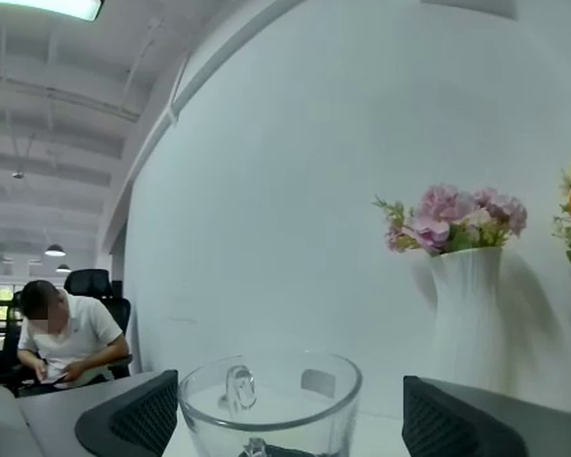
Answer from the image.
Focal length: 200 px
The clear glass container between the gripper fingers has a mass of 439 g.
> Depth reading at the vase located at (469, 316)?
0.132 metres.
> What distance is the spot at pixel (340, 92) from the camera at?
0.411 metres.
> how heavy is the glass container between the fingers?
It has a mass of 439 g.
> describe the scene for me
A clear glass container sits between two dark gripper fingers in front of a plain white wall. There are flowers on the right, and on the left a man sits in an office chair looking down. The space behind him looks like an open office with a white beamed ceiling and hanging lamps.
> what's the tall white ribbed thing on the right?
It's a vase holding flowers.
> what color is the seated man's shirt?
His shirt is white.
